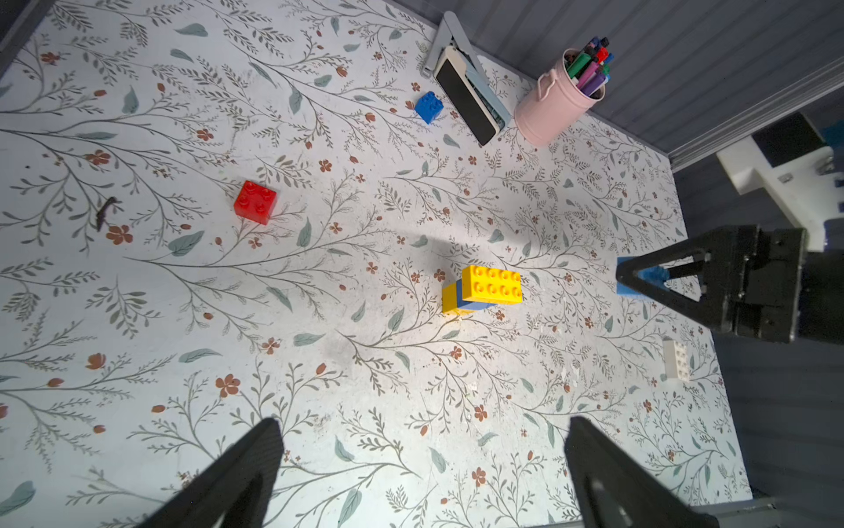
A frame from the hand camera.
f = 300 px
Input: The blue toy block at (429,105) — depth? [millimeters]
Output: 449 mm
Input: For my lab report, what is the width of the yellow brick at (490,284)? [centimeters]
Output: 3.3 cm
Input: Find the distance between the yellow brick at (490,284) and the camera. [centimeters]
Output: 30.5 cm
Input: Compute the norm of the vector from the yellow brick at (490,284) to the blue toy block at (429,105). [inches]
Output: 11.5 in
